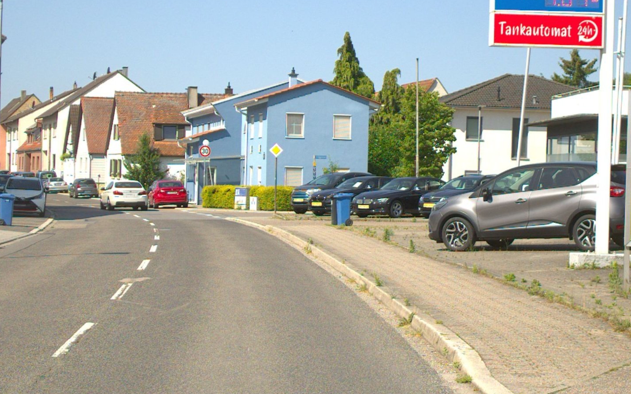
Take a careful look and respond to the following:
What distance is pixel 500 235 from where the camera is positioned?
27.1 meters

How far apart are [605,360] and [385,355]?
74.1 inches

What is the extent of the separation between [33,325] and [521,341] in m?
5.13

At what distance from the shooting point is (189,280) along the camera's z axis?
21552mm

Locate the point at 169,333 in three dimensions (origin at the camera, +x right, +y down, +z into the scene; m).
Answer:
(-1.40, 1.30, 14.46)

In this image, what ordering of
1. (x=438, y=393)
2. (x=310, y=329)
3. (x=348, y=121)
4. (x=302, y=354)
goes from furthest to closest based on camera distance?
(x=348, y=121), (x=310, y=329), (x=302, y=354), (x=438, y=393)

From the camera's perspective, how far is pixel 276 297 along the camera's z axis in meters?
18.5

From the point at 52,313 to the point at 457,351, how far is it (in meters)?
5.56

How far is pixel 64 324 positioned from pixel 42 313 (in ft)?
4.12

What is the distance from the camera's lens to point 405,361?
487 inches

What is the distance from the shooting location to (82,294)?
19031mm

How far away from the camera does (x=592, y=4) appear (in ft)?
70.5

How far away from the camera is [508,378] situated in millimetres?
11171

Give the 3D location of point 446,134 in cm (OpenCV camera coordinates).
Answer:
(564, -269, 6502)

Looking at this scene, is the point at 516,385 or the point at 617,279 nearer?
the point at 516,385

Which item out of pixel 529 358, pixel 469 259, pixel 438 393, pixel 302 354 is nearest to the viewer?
pixel 438 393

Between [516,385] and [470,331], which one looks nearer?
[516,385]

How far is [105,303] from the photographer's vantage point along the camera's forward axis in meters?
17.4

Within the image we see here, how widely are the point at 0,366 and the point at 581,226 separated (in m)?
16.0

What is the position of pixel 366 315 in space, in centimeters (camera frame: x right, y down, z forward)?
(55, 127, 1634)

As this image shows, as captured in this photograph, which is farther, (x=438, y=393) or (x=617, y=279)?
(x=617, y=279)

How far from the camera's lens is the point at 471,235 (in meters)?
27.4

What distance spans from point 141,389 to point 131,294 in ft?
27.3
